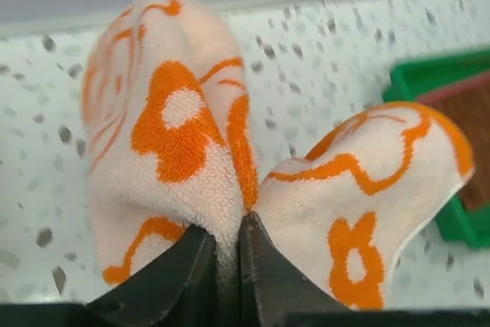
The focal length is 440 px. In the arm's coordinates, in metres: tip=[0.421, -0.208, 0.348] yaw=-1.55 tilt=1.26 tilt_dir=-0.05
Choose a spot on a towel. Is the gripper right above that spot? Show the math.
Towel: pixel (163, 95)
Going straight down, the gripper lands at: (230, 216)
Offset right in the picture ≈ -0.025 m
Offset up in the picture ≈ 0.034 m
Picture right, in the arm's axes = (cos(yaw), sin(yaw)) = (cos(-1.55), sin(-1.55)) = (0.021, -1.000)
Picture up, in the arm's axes = (-sin(yaw), cos(yaw)) = (1.000, 0.021)
Move = offset right * picture right + offset up * picture up = -0.025 * (0.021, -1.000) + 0.034 * (1.000, 0.021) = (0.033, 0.026) m
Target = tip + move = (0.421, -0.208) + (0.033, 0.026) = (0.454, -0.182) m
Distance to move = sqrt(0.033^2 + 0.026^2) = 0.042 m
Lined up (within 0.02 m)? 0.042 >= 0.02, so no
